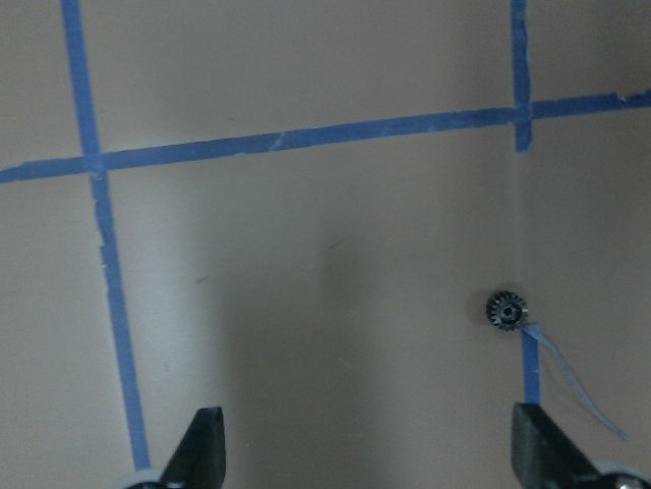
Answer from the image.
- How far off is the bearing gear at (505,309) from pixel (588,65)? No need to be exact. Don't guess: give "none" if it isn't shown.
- Best guess: 15cm.
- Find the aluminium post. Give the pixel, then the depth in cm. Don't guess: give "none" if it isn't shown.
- none
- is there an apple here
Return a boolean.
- false
